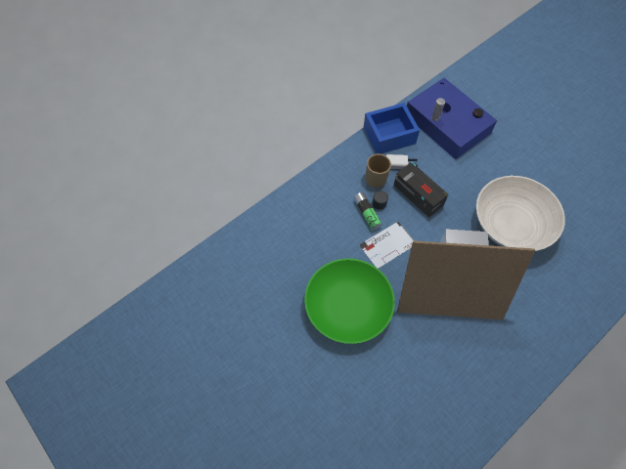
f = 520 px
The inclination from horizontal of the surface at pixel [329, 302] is 2 deg.
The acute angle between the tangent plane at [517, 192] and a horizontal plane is 49 deg.
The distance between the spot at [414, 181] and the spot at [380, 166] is 2.9 in.
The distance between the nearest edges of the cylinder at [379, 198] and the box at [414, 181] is 1.3 in.
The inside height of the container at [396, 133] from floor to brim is 1.3 in.
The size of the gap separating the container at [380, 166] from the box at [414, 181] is 0.5 in.
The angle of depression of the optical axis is 63 deg.
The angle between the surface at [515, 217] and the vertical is 90 deg.
